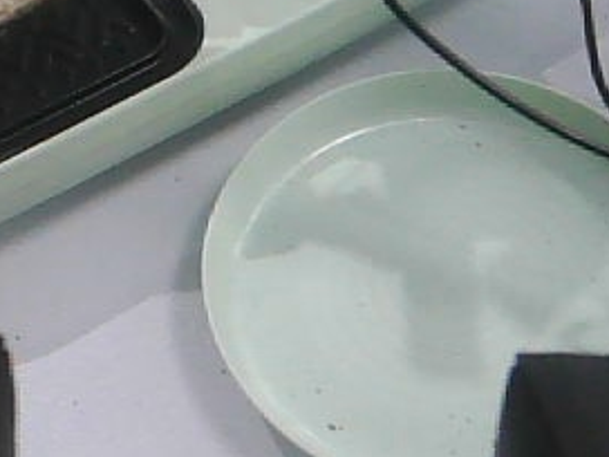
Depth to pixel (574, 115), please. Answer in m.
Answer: 0.446 m.
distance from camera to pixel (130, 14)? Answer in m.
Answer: 0.432 m.
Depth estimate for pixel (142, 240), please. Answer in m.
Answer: 0.439 m.
